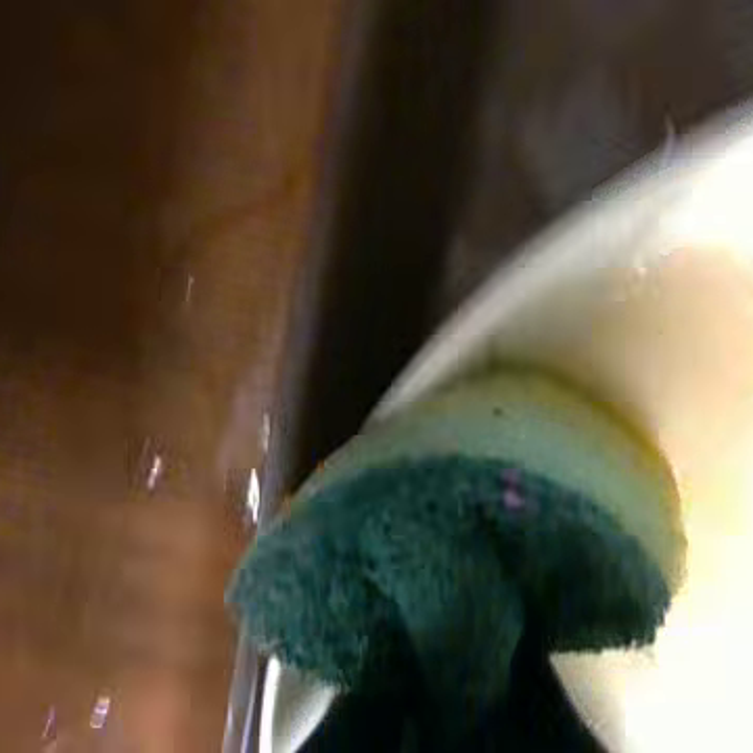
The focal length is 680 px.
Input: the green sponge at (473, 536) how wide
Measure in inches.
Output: 1.2 in
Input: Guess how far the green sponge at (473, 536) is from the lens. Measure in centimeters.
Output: 7.5 cm
